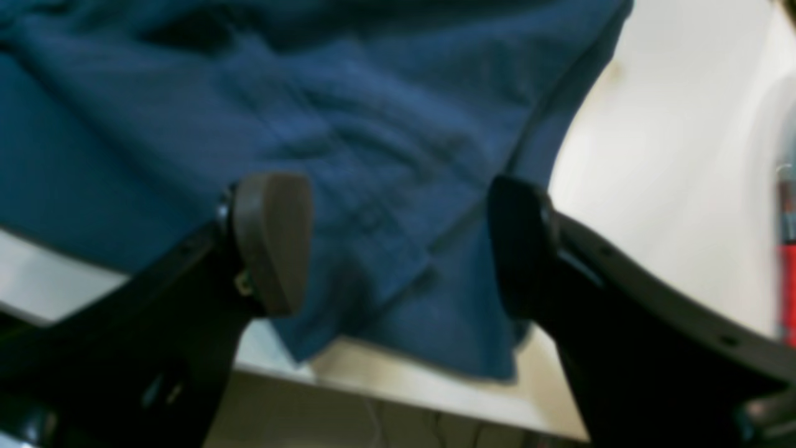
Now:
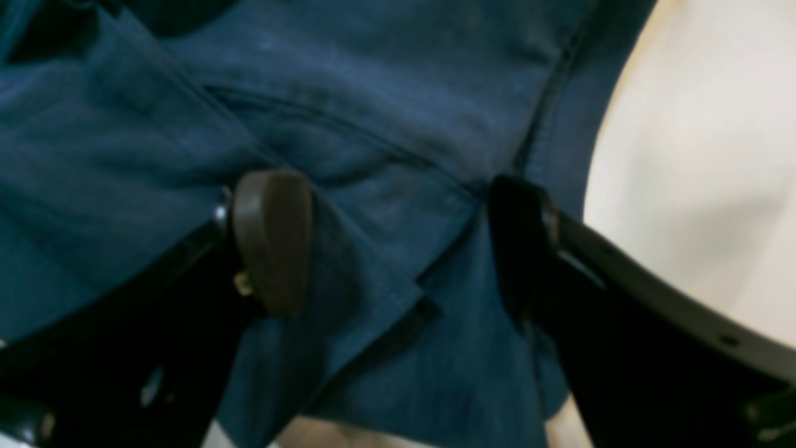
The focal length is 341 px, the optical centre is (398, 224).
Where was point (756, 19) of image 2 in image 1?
[672, 57]
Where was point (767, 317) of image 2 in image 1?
[675, 263]
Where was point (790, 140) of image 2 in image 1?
[692, 141]
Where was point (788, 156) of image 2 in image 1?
[690, 152]
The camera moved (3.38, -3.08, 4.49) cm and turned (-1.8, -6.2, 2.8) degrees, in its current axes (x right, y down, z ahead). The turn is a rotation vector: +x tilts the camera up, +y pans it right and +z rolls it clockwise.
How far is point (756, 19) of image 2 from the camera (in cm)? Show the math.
Same point in image 1: (672, 57)
Lens distortion: too large to triangulate
Depth by eye ≈ 13.5 cm
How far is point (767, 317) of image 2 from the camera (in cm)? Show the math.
Same point in image 1: (675, 263)
Lens distortion: too large to triangulate
Depth by eye ≈ 14.1 cm
